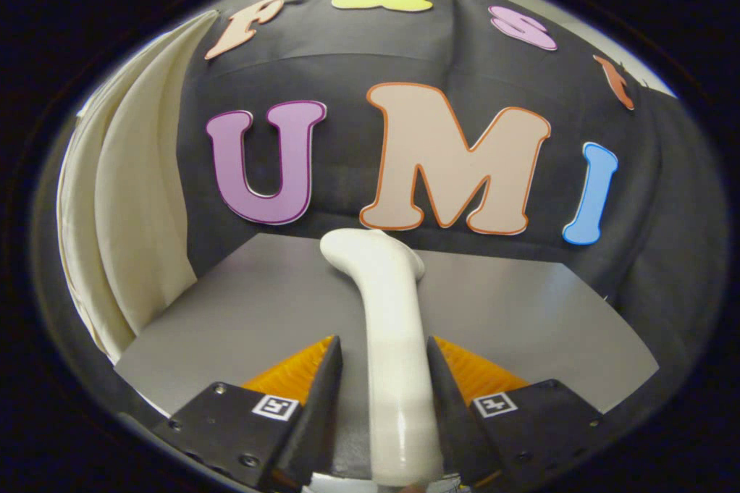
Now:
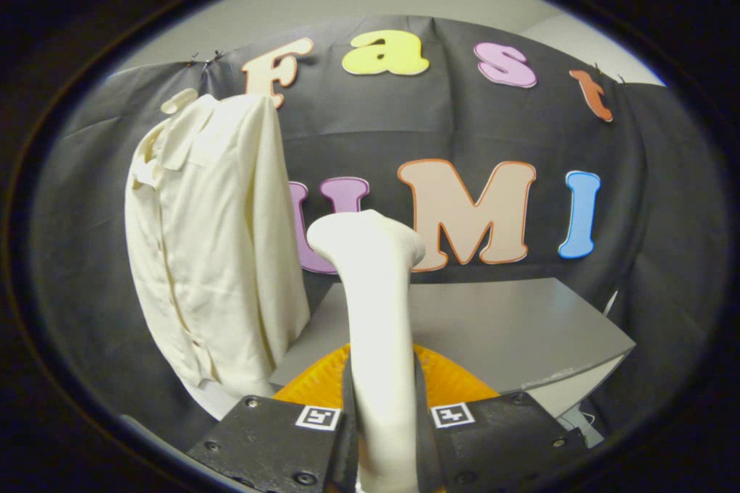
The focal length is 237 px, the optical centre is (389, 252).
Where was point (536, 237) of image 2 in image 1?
[539, 210]
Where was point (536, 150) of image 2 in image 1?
[552, 107]
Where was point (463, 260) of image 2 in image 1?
[443, 222]
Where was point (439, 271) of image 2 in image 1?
[410, 232]
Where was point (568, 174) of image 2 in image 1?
[586, 143]
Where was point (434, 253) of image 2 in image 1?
[404, 207]
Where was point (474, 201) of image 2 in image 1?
[469, 145]
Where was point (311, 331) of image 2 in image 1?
[199, 301]
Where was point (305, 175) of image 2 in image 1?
[254, 102]
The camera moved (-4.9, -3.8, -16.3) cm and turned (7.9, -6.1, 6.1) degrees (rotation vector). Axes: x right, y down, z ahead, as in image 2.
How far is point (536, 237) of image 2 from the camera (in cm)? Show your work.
In image 1: (539, 210)
Lens distortion: too large to triangulate
Depth ≈ 57.4 cm
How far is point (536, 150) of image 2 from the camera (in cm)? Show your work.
In image 1: (552, 107)
Lens distortion: too large to triangulate
Depth ≈ 49.0 cm
